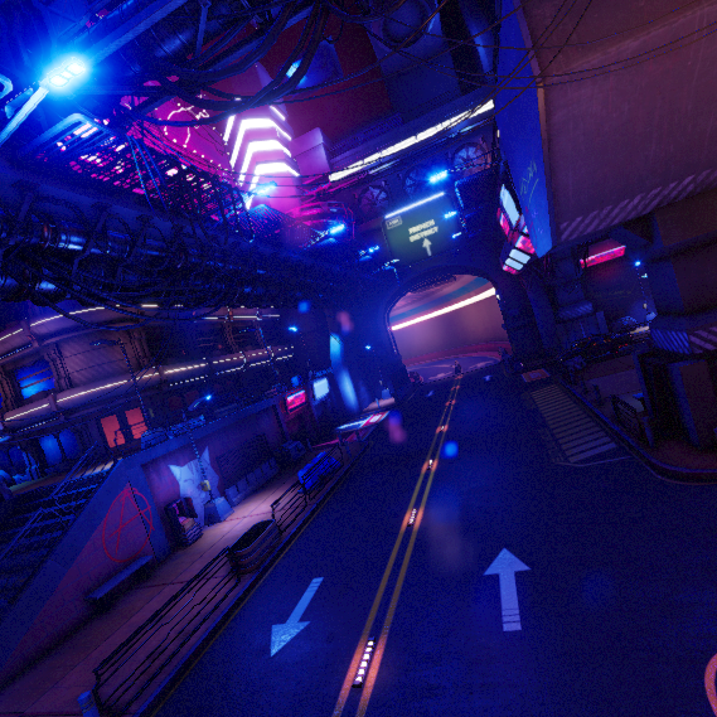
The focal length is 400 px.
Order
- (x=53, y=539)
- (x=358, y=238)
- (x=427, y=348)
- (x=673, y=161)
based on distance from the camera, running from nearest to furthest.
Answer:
(x=673, y=161) → (x=53, y=539) → (x=358, y=238) → (x=427, y=348)

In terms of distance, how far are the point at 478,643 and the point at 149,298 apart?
14.5 m

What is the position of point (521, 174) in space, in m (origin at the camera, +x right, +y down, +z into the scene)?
(5.89, -6.63, 14.63)

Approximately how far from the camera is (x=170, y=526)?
18.2 meters

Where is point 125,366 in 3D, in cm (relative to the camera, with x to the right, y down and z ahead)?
(-1497, 53, 2626)

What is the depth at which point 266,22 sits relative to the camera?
984 centimetres

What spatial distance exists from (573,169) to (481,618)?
1167cm

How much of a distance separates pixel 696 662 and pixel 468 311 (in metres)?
60.0

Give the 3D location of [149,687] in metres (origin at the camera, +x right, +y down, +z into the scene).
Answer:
(-4.92, 7.76, 9.42)

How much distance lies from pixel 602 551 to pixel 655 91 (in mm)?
11171

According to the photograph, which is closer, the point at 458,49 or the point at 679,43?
the point at 679,43

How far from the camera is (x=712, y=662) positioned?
6049mm

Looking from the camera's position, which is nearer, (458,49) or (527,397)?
(527,397)

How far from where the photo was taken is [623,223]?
42.5 feet

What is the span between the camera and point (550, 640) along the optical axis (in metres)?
7.38

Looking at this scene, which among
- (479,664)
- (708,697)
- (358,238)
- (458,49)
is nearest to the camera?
(708,697)

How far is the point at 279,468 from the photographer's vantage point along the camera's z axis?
26.6 m

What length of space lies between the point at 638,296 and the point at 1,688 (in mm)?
47737

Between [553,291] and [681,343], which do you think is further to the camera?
[553,291]

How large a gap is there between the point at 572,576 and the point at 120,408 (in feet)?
87.3

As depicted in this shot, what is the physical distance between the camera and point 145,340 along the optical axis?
27947mm

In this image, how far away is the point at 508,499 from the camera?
1327cm

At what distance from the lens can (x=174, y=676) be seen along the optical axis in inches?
378
